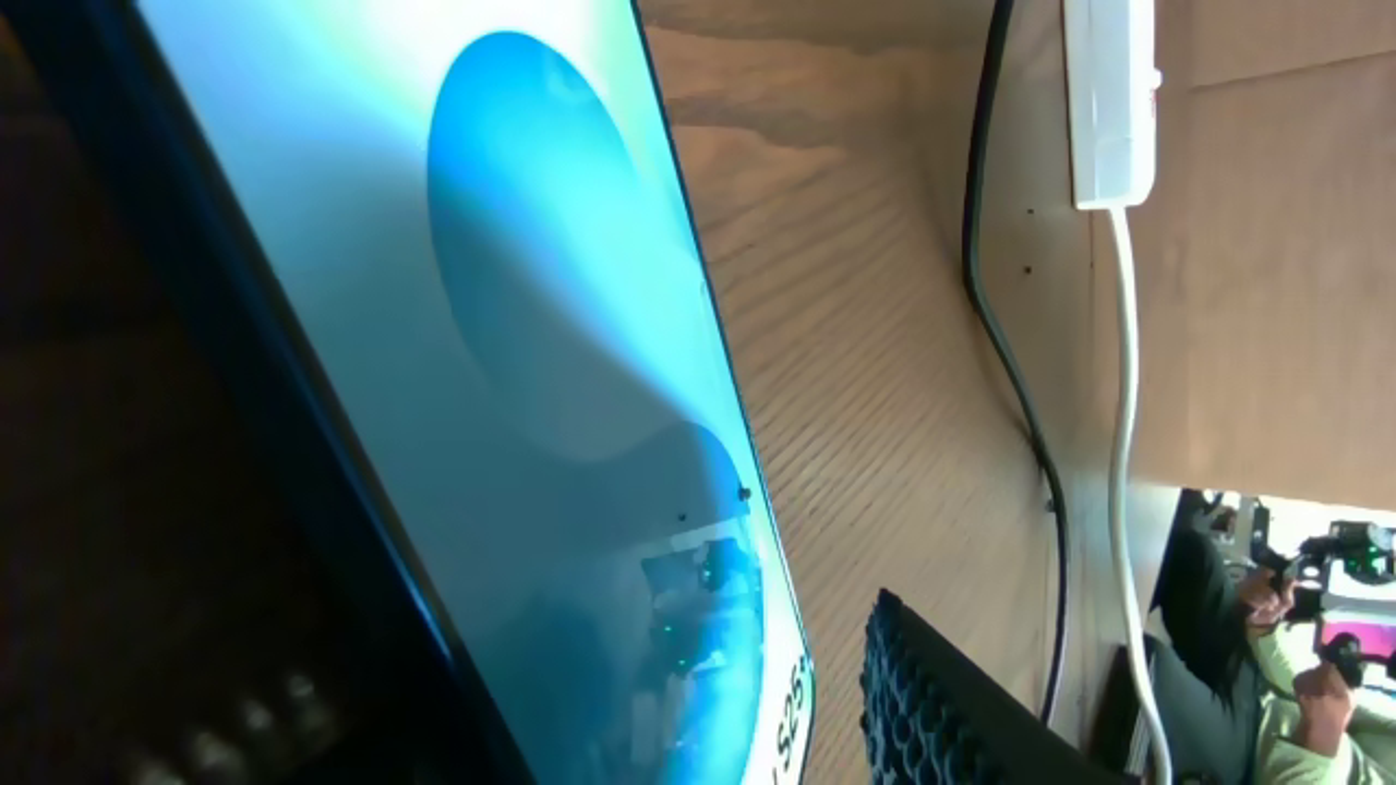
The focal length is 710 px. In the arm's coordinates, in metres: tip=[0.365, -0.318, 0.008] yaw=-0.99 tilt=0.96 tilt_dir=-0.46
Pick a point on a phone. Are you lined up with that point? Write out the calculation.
Phone: pixel (432, 131)
Spot straight below the gripper: (675, 636)
Error right in the image: about -0.035 m
Error up in the image: about 0.060 m
Image right, in the arm's axes = (cos(yaw), sin(yaw)) = (cos(-0.99), sin(-0.99)) = (0.549, -0.836)
Image up, in the arm's axes = (-sin(yaw), cos(yaw)) = (0.836, 0.549)
Move = error right * image right + error up * image up = -0.035 * (0.549, -0.836) + 0.060 * (0.836, 0.549) = (0.031, 0.062) m
Target = tip + move = (0.365, -0.318) + (0.031, 0.062) = (0.396, -0.256) m
Distance to move = sqrt(0.031^2 + 0.062^2) = 0.069 m
Lined up (within 0.02 m)? 0.069 >= 0.02, so no
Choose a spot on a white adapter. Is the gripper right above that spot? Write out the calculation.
White adapter: pixel (1113, 77)
Spot straight below the gripper: (675, 636)
Error right in the image: about 0.260 m
Error up in the image: about 0.161 m
Image right, in the arm's axes = (cos(yaw), sin(yaw)) = (cos(-0.99), sin(-0.99)) = (0.549, -0.836)
Image up, in the arm's axes = (-sin(yaw), cos(yaw)) = (0.836, 0.549)
Move = error right * image right + error up * image up = 0.260 * (0.549, -0.836) + 0.161 * (0.836, 0.549) = (0.277, -0.129) m
Target = tip + move = (0.365, -0.318) + (0.277, -0.129) = (0.642, -0.447) m
Distance to move = sqrt(0.277^2 + (-0.129)^2) = 0.306 m
Lined up (within 0.02 m)? 0.306 >= 0.02, so no
